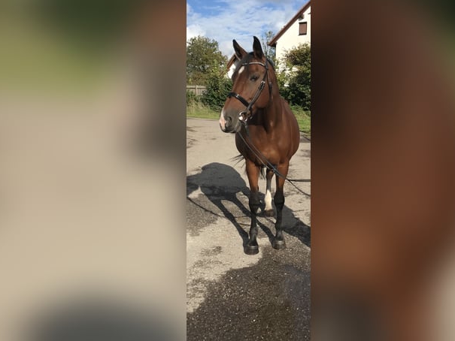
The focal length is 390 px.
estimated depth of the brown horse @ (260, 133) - 3.86 meters
